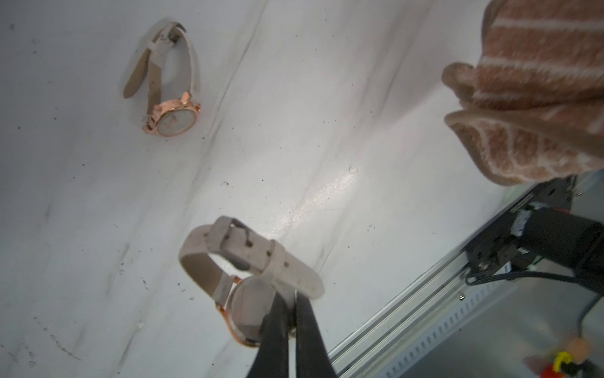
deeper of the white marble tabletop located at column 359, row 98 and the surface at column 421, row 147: The surface at column 421, row 147
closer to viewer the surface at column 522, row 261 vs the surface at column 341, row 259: The surface at column 341, row 259
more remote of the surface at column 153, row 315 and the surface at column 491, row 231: The surface at column 491, row 231
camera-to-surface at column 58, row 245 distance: 15.3 cm
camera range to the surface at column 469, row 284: 30.3 cm
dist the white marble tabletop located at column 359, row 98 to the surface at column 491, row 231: 26.4 cm
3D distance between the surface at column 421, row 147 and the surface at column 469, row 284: 21.8 cm
